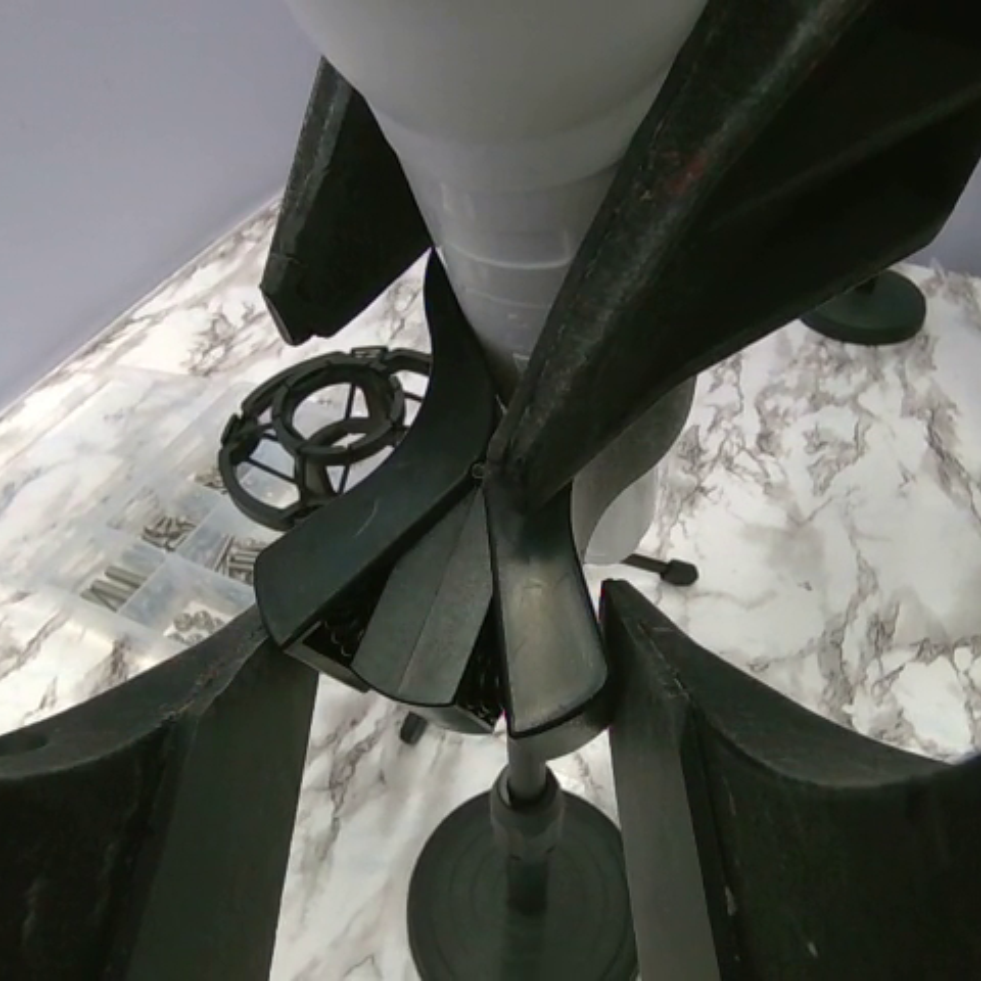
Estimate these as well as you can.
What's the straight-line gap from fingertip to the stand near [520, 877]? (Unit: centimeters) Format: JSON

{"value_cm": 25.2}

